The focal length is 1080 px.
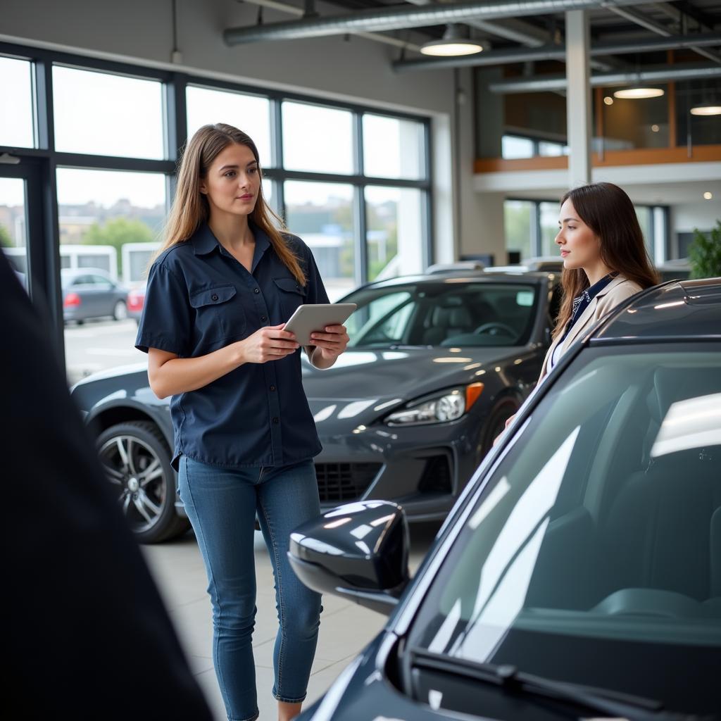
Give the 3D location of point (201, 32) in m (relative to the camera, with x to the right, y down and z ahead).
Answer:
(-1.51, -3.10, 10.23)

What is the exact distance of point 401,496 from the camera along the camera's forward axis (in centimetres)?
485

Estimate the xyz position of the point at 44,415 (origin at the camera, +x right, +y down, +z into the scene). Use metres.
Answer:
(-0.13, 0.02, 0.46)

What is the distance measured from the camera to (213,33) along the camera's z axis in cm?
1038

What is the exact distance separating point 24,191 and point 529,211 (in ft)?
34.2

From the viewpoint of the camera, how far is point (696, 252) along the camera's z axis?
9.34 metres

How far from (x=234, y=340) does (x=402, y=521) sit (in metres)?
1.09

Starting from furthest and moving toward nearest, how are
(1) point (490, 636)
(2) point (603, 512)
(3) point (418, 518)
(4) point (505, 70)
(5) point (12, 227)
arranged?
(4) point (505, 70) → (5) point (12, 227) → (3) point (418, 518) → (2) point (603, 512) → (1) point (490, 636)

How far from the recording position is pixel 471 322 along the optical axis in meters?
5.88

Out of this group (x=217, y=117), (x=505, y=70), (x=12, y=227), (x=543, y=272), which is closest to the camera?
(x=543, y=272)

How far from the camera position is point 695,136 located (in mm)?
14133

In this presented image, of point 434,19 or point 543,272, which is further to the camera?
point 434,19

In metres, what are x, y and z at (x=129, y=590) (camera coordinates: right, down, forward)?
(-0.10, 0.10, 0.48)

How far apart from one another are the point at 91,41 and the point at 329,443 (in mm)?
5573

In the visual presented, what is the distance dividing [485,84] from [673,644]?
1438 centimetres

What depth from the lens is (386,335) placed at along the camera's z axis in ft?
19.6

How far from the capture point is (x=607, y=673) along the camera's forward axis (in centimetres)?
141

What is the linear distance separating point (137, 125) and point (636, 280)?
7541mm

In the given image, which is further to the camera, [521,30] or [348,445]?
[521,30]

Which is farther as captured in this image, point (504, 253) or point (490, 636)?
point (504, 253)

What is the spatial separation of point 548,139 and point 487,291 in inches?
398

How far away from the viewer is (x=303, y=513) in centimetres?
272

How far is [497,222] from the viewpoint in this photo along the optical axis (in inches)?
619
